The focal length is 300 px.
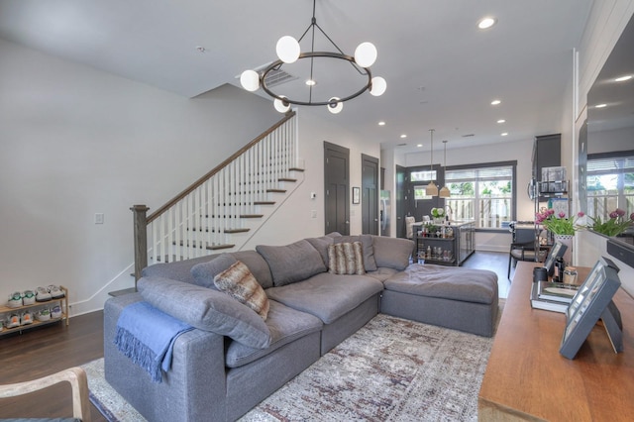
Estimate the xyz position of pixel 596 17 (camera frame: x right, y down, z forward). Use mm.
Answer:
(2193, -1517, 2316)

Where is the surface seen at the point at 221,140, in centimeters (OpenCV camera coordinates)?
(-174, -129, 537)

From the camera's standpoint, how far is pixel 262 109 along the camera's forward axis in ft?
20.4

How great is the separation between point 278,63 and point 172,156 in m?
3.08

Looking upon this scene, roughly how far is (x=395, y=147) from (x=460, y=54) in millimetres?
5206

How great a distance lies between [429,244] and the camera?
630 centimetres

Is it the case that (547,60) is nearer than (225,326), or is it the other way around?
(225,326)

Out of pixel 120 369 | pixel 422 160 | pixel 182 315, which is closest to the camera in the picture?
pixel 182 315

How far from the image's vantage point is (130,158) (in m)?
4.11

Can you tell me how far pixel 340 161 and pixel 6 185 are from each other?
4909 millimetres

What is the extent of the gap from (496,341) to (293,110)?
470 cm

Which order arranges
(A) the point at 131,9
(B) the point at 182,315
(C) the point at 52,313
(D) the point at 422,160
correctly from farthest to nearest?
(D) the point at 422,160, (C) the point at 52,313, (A) the point at 131,9, (B) the point at 182,315

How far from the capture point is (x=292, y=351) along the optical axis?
2180 mm

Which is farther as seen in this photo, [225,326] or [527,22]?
[527,22]

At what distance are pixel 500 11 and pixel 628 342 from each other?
2737 millimetres

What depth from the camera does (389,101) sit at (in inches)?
187

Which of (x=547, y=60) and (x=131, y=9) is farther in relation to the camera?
(x=547, y=60)

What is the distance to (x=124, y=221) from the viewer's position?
4.06 meters

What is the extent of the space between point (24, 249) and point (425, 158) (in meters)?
9.45

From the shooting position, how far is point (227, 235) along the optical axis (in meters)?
3.90

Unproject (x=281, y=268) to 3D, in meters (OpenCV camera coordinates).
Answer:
(-0.38, 0.63, 3.19)

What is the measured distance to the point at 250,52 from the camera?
3.25 metres

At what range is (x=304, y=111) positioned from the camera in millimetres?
5254
